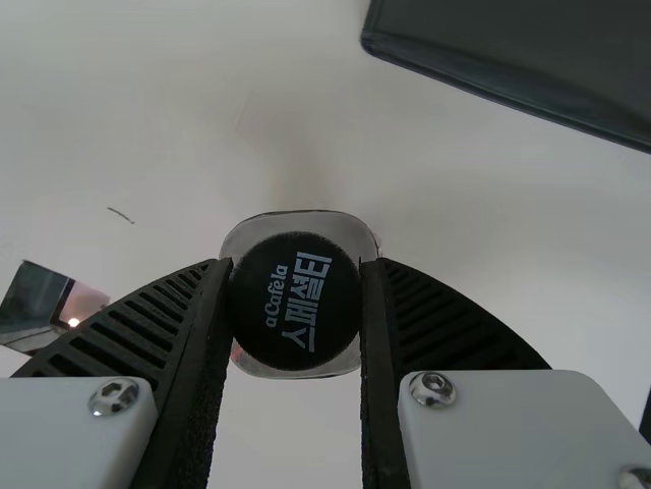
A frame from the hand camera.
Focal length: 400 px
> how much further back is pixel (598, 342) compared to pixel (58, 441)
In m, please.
Measured from the camera, pixel (598, 342) sits behind pixel (58, 441) by 0.229 metres.
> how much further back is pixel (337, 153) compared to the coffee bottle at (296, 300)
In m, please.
Measured from the camera, pixel (337, 153) sits behind the coffee bottle at (296, 300) by 0.189 metres.
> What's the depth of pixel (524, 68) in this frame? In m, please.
Pixel (524, 68) lies at roughly 0.262 metres from the camera.
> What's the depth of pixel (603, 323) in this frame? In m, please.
From the viewpoint of this photo, pixel (603, 323) is 0.285 metres away.
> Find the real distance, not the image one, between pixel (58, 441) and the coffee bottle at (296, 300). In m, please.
The estimated distance from the coffee bottle at (296, 300) to pixel (58, 441) is 0.060 metres.
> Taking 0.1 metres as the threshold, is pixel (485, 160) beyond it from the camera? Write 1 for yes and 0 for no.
1
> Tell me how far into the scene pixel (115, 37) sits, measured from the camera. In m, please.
The camera sees pixel (115, 37) at a depth of 0.301 metres.
